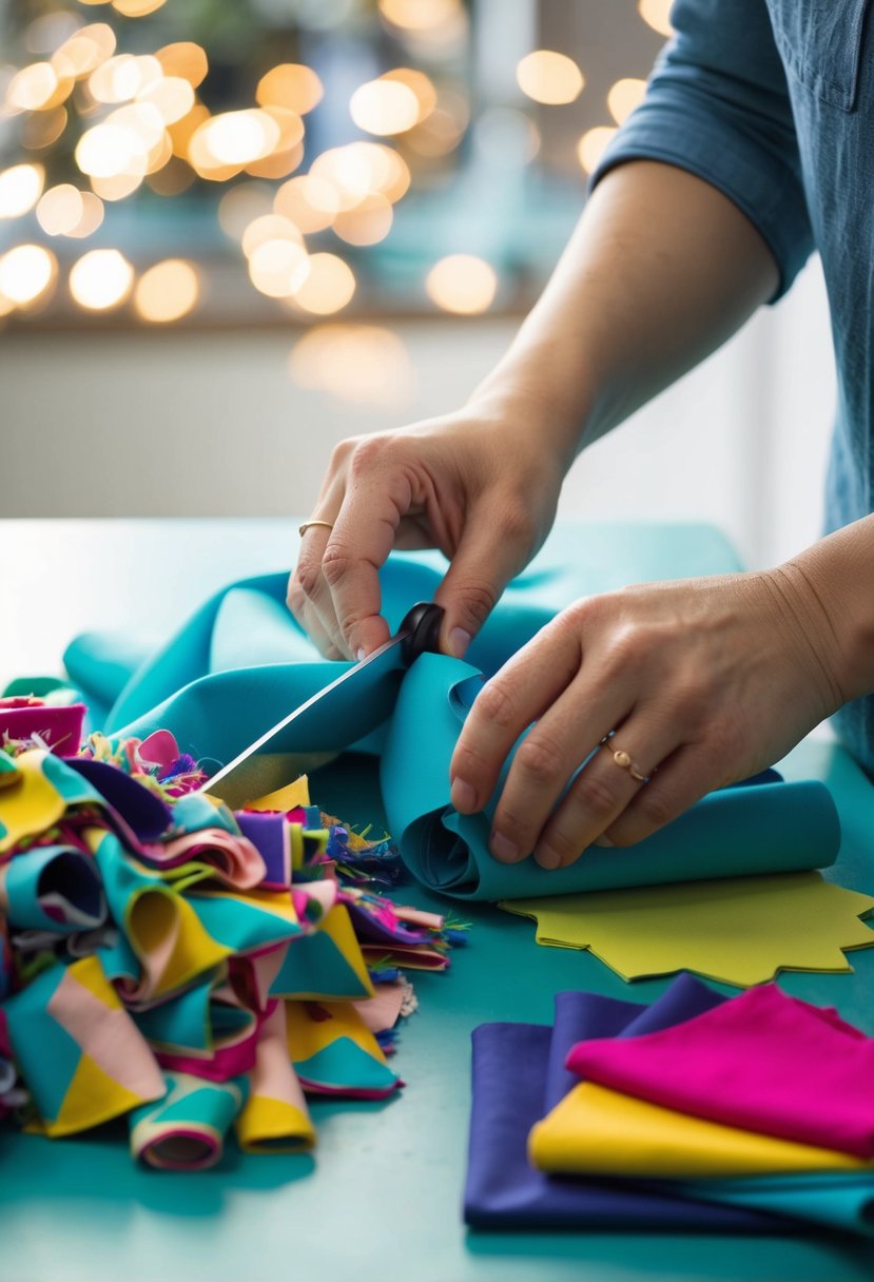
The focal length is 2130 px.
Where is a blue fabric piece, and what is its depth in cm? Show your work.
Location: (442, 712)
Edges: (150, 660), (832, 804)
Span in the image = √((832 - 150)² + (804 - 660)²) = 697 px
Physical span ≈ 35.9 cm
Distance from the camera = focal length × physical span / span in the image = 2130 × 35.9 / 697 = 109.7 cm
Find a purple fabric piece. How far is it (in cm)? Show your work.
Location: (530, 1096)
Edges: (498, 1025), (648, 1229)
Span in the image = √((648 - 498)² + (1229 - 1025)²) = 253 px
Physical span ≈ 9.9 cm
Distance from the camera = focal length × physical span / span in the image = 2130 × 9.9 / 253 = 83.3 cm
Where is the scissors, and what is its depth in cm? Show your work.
Location: (330, 712)
Edges: (221, 799), (442, 617)
Span in the image = √((442 - 221)² + (799 - 617)²) = 286 px
Physical span ≈ 14.7 cm
Distance from the camera = focal length × physical span / span in the image = 2130 × 14.7 / 286 = 109.5 cm
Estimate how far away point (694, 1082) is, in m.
0.819
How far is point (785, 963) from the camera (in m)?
0.957
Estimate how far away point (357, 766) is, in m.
1.186
